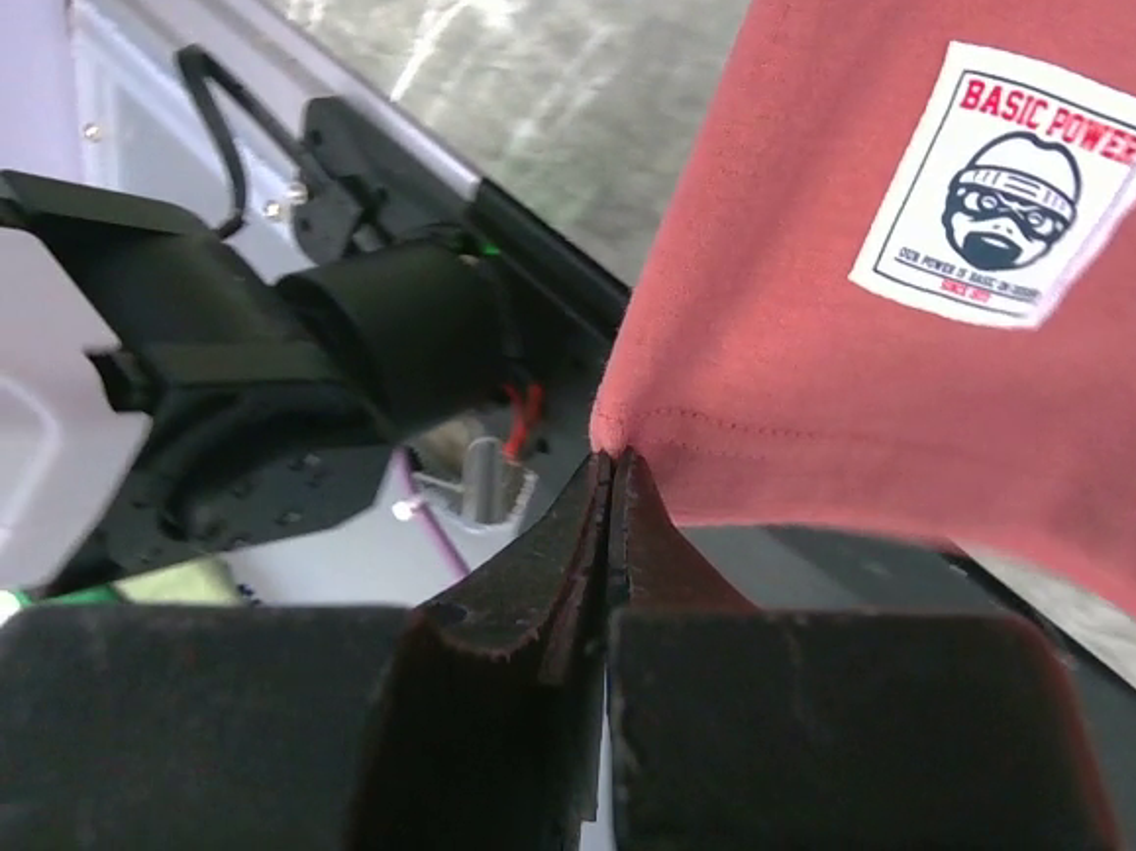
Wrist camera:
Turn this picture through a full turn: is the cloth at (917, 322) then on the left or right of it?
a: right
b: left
a
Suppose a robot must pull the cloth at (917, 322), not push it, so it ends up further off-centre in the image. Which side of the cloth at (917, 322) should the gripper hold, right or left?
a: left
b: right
b
